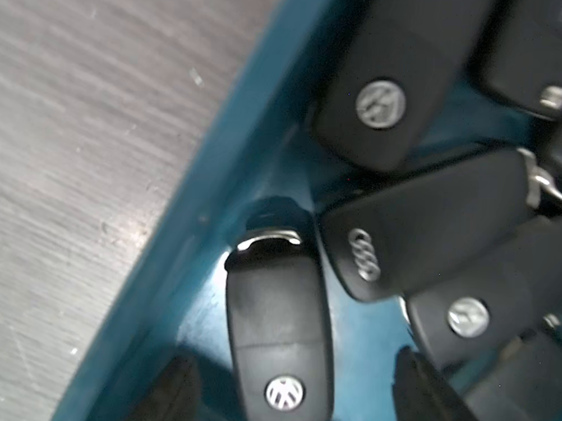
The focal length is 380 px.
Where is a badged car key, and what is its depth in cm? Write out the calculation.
Pixel: (280, 335)
Edges: (228, 336), (330, 326)
Size in pixels = sqrt((330 - 228)^2 + (336 - 326)^2) = 102 px
Real size: about 3.1 cm
Distance = focal length * real size / size in pixels = 380 * 3.1 / 102 = 11.5 cm
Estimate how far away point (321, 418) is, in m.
0.122
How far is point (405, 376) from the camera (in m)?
0.086
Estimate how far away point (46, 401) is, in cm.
14.4
